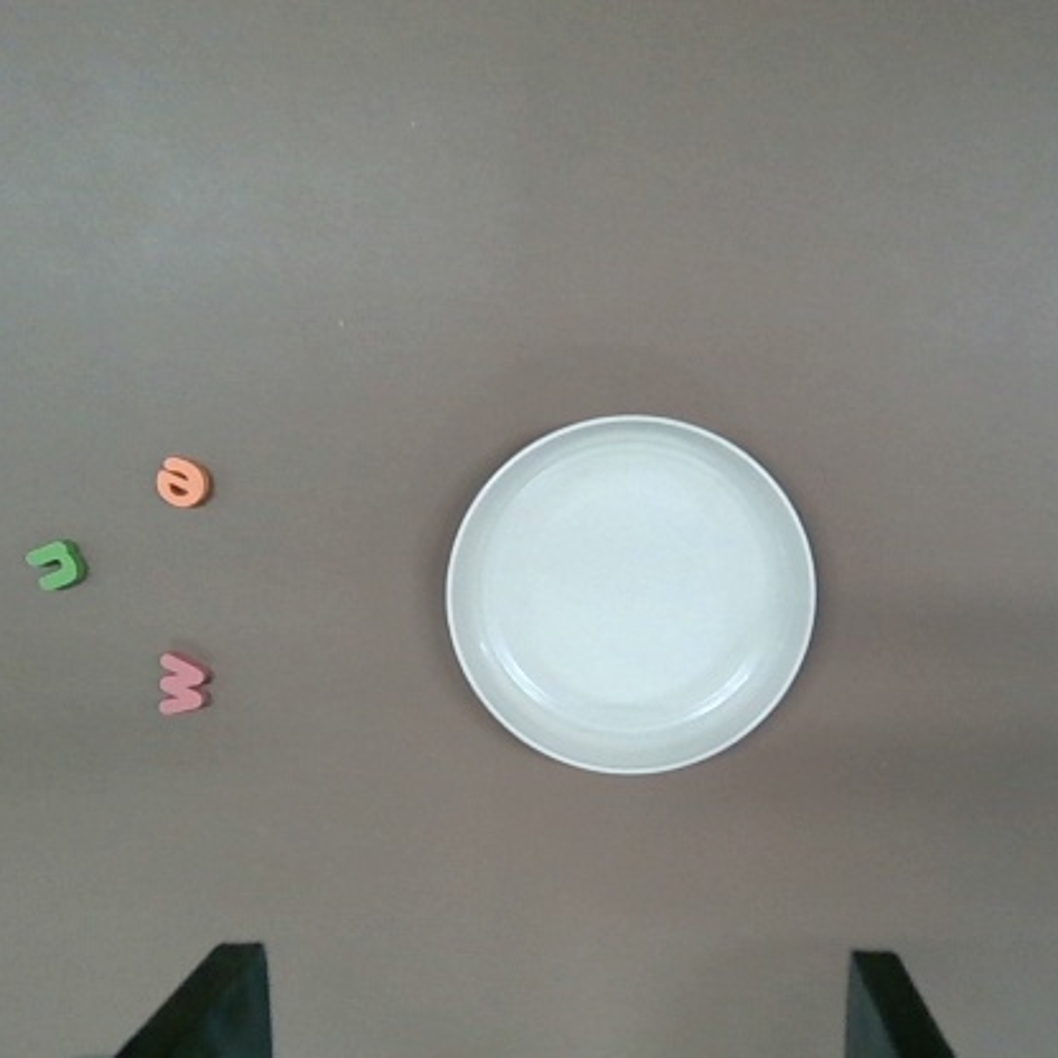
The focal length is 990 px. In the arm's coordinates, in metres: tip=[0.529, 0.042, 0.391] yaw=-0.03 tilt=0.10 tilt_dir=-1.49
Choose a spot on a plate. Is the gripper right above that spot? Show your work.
Plate: pixel (629, 586)
Going straight down, the gripper lands at: (596, 567)
Error right in the image ≈ 0.018 m
Error up in the image ≈ -0.010 m
Image right, in the arm's axes = (cos(yaw), sin(yaw)) = (cos(-0.03), sin(-0.03)) = (1.000, -0.030)
Image up, in the arm's axes = (-sin(yaw), cos(yaw)) = (0.030, 1.000)
Move = error right × image right + error up × image up = 0.018 × (1.000, -0.030) + (-0.010) × (0.030, 1.000) = (0.018, -0.011) m
Target = tip + move = (0.529, 0.042) + (0.018, -0.011) = (0.547, 0.031) m
Length of the move = √(0.018² + (-0.011)²) = 0.021 m
Lined up (within 0.02 m)? 0.021 ≥ 0.02, so no
